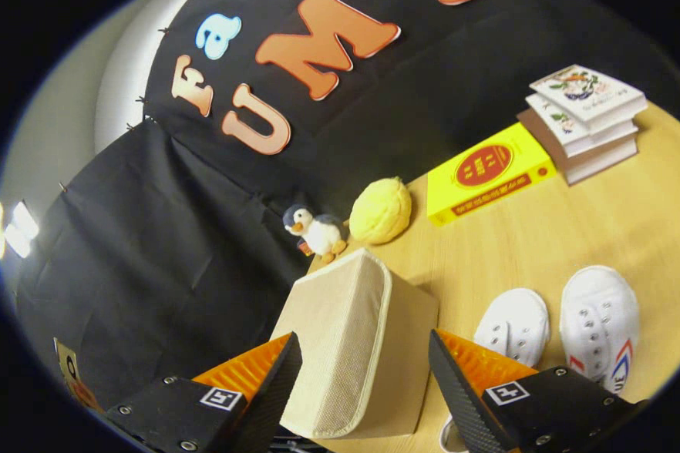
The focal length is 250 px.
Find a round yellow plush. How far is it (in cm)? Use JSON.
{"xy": [382, 204], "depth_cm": 53.8}
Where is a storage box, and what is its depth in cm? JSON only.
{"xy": [358, 316], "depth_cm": 24.5}
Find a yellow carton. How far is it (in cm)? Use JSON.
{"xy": [506, 163], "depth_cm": 39.5}
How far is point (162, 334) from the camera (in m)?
0.696
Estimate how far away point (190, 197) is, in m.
0.931
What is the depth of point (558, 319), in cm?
20.2
